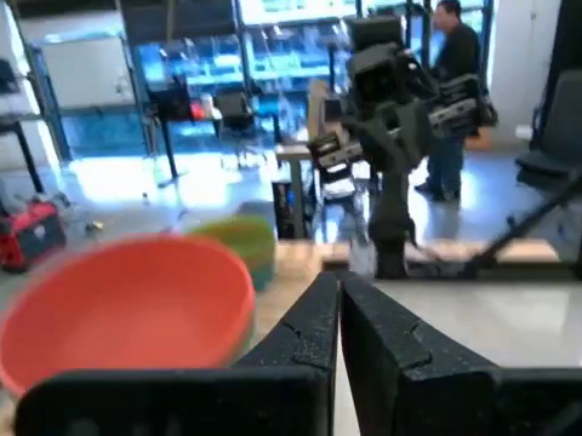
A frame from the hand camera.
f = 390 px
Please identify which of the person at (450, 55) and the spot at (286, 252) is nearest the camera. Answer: I'd say the spot at (286, 252).
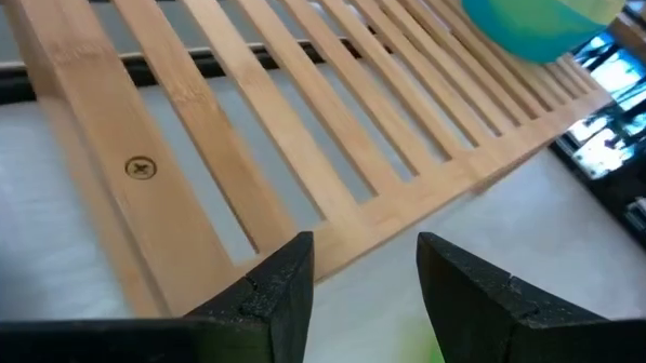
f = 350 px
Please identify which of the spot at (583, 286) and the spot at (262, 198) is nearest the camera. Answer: I'd say the spot at (262, 198).
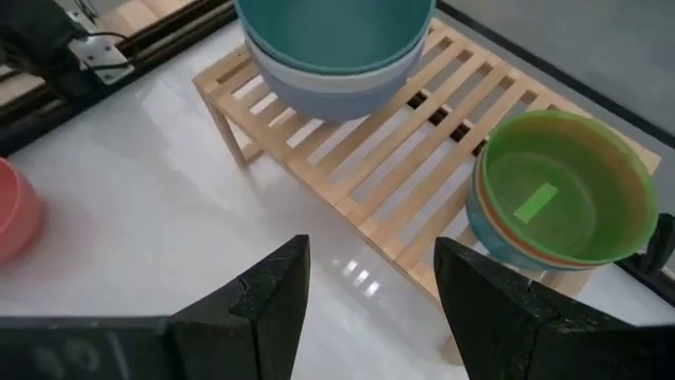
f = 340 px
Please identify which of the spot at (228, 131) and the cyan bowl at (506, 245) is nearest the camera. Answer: I'd say the cyan bowl at (506, 245).
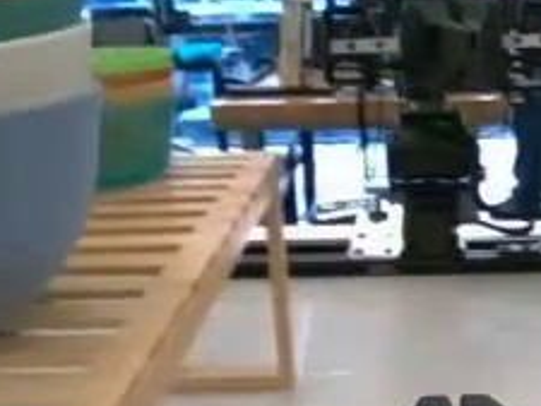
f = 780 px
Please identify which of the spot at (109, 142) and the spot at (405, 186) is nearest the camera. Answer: I'd say the spot at (109, 142).
